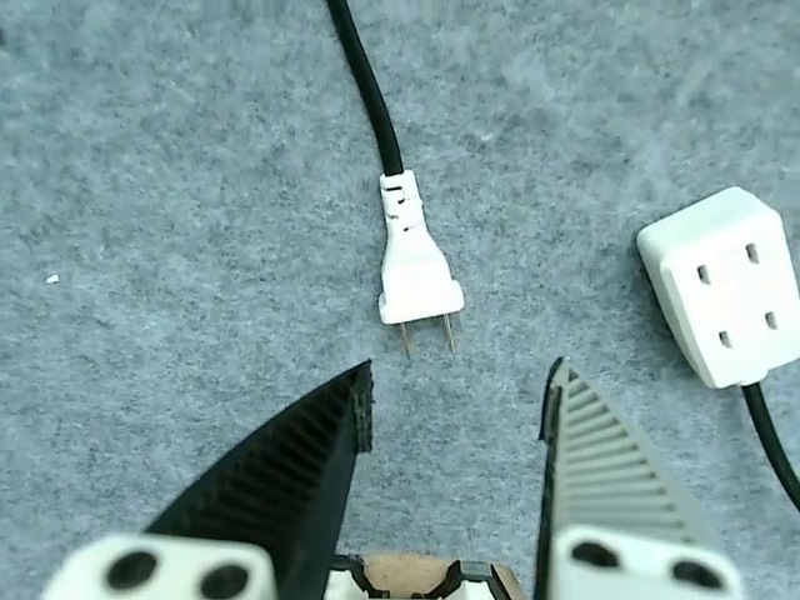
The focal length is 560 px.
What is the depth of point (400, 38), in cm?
13.5
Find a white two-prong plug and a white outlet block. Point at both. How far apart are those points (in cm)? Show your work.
White two-prong plug: pixel (419, 264), depth ≈ 15.3 cm
White outlet block: pixel (728, 286), depth ≈ 14.1 cm
Offset across the image ≈ 7.7 cm
Depth offset = 15.3 − 14.1 = 1.2 cm
Total distance = √(offset across the image² + depth offset²) = √(7.7² + 1.2²) = 7.8 cm
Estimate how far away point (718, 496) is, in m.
0.202
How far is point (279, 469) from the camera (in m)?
0.097
